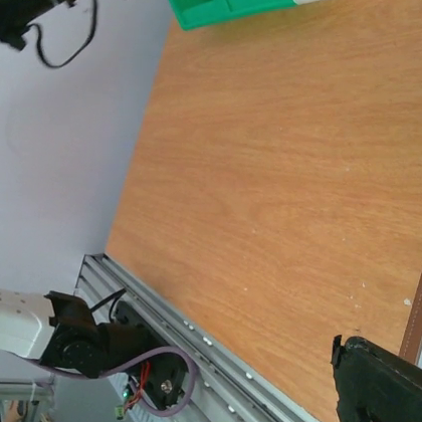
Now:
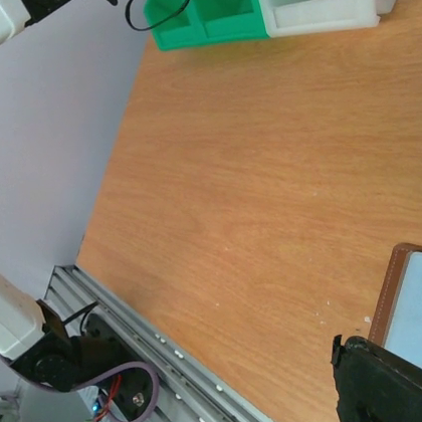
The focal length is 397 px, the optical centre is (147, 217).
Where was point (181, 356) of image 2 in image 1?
[210, 343]
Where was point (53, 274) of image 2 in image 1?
[83, 263]
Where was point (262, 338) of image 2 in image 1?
[293, 323]
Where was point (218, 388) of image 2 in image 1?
[248, 375]
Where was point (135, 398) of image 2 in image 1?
[163, 385]
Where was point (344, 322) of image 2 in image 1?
[381, 305]
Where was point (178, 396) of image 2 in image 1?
[206, 383]
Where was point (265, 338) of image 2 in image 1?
[296, 323]
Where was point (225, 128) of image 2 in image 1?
[251, 105]
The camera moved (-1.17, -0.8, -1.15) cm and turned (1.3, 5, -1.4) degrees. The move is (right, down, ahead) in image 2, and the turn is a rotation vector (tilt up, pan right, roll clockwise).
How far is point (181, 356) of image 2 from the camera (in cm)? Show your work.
Same point in image 1: (210, 343)
Lens distortion: small
Corrected for the turn = (210, 343) rotated by (-1.3, -5, 1.4) degrees = (172, 353)
Disparity in x = 172 - 181 = -9 px, too small to triangulate
Depth ≈ 45.2 cm
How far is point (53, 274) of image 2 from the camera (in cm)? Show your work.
Same point in image 1: (83, 263)
Lens distortion: small
Corrected for the turn = (83, 263) rotated by (-1.3, -5, 1.4) degrees = (45, 271)
Disparity in x = 45 - 53 = -8 px, too small to triangulate
Depth ≈ 81.2 cm
